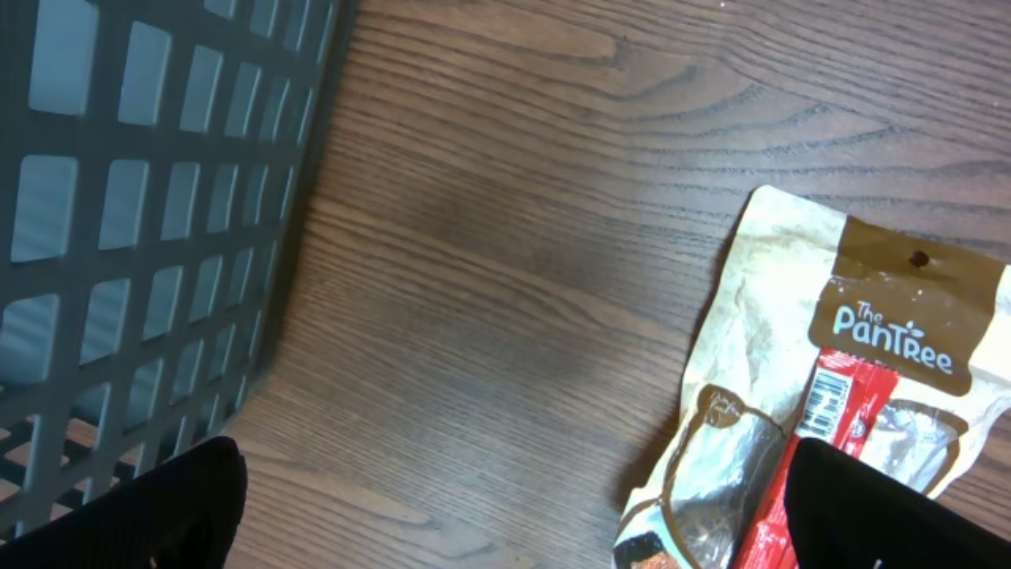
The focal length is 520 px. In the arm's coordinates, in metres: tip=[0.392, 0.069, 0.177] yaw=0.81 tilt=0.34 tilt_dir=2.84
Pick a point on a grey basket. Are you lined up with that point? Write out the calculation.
Grey basket: at (163, 94)
Going straight down, the gripper lands at: (558, 300)
Gap right in the picture ~ -0.103 m
Gap up in the picture ~ 0.078 m
Picture right, in the arm's axes = (cos(yaw), sin(yaw)) = (cos(0.81), sin(0.81)) = (0.689, 0.724)
Picture up, in the arm's axes = (-sin(yaw), cos(yaw)) = (-0.724, 0.689)
Move = gap right * picture right + gap up * picture up = -0.103 * (0.689, 0.724) + 0.078 * (-0.724, 0.689) = (-0.127, -0.021) m
Target = tip + move = (0.392, 0.069) + (-0.127, -0.021) = (0.265, 0.048) m
Distance to move = sqrt((-0.127)**2 + (-0.021)**2) = 0.129 m
Lined up (within 0.02 m)? 0.129 >= 0.02, so no
